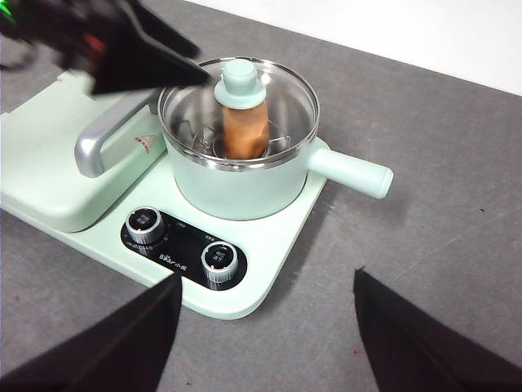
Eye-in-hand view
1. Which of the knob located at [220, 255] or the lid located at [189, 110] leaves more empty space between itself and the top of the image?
the knob
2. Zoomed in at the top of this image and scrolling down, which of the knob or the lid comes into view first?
the lid
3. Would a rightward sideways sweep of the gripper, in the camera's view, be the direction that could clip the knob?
no
